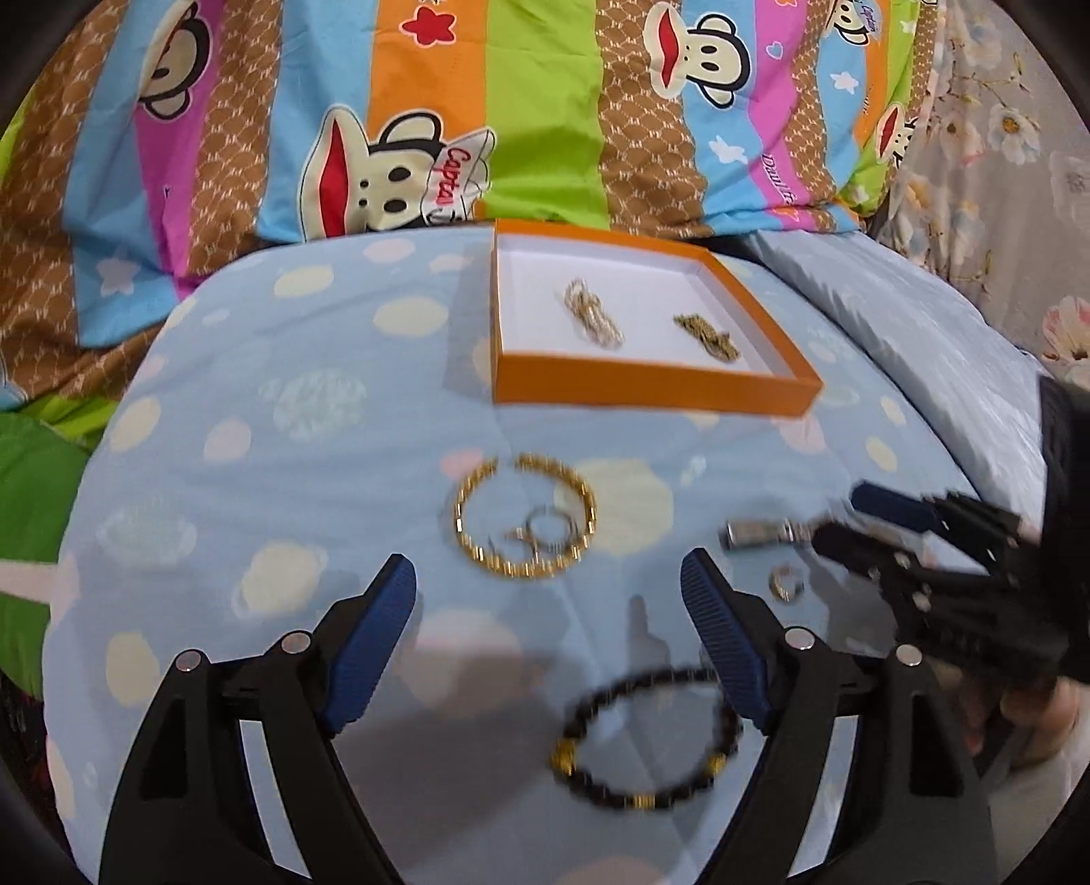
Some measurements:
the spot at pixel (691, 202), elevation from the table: 46 mm
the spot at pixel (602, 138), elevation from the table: 98 mm
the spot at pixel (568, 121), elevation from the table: 114 mm
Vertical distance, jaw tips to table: 29 mm
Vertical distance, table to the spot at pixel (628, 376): 21 mm
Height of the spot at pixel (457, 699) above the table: 0 mm
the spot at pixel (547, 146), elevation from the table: 79 mm
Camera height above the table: 149 mm
